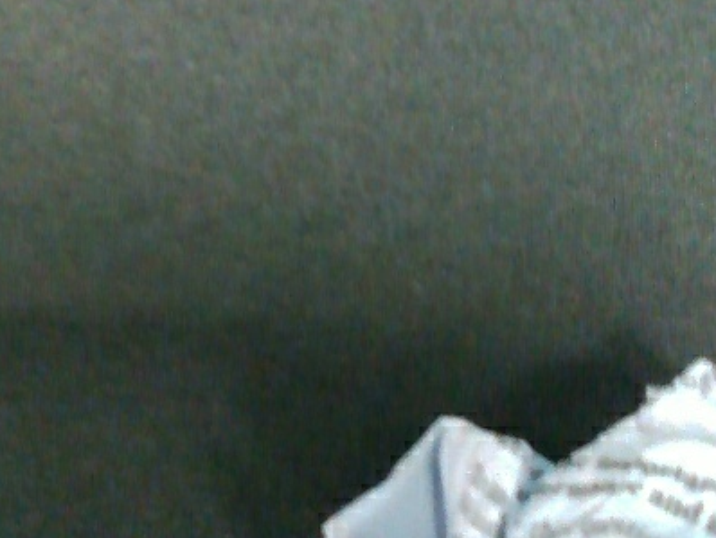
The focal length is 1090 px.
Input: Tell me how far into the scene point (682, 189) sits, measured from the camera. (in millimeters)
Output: I'd estimate 144 mm.
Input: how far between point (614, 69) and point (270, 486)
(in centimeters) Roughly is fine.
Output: They're about 7 cm apart.
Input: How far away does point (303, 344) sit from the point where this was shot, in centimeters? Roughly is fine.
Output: Roughly 14 cm from the viewpoint.
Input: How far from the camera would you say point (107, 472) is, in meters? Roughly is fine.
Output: Depth: 0.14 m.
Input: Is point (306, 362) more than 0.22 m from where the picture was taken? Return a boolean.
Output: False
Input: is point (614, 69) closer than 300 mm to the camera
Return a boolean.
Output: True
